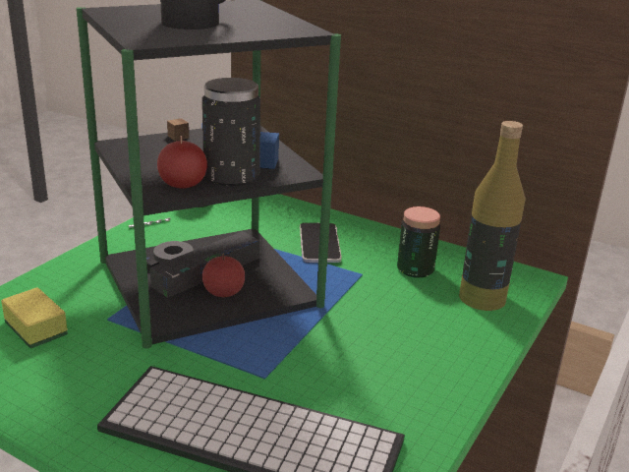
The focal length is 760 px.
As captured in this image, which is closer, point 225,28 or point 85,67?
point 225,28

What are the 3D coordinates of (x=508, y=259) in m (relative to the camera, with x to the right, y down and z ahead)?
(0.303, 0.036, 1.195)

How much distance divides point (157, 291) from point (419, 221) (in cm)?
44.2

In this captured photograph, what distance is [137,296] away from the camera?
3.905 ft

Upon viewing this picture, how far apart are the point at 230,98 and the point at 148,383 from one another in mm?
394

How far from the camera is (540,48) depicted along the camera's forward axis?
129.7cm

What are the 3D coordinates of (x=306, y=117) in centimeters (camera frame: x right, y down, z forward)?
(-1.8, -24.8, 159.1)

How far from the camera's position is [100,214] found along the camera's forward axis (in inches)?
49.62

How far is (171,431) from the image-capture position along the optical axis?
920 millimetres

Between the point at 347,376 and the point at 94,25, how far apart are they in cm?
60.1

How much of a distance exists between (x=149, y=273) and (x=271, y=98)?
0.540 meters

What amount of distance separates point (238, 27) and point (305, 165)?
0.760ft

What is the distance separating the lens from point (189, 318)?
3.751 feet

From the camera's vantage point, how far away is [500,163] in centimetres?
114.3

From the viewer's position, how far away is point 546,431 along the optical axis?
228.0 cm

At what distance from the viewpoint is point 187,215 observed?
4.886ft

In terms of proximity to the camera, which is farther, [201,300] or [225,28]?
[201,300]

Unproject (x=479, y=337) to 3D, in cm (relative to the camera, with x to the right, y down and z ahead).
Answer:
(25.0, 15.5, 116.1)

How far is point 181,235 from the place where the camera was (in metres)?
1.414

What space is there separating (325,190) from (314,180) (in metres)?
0.023
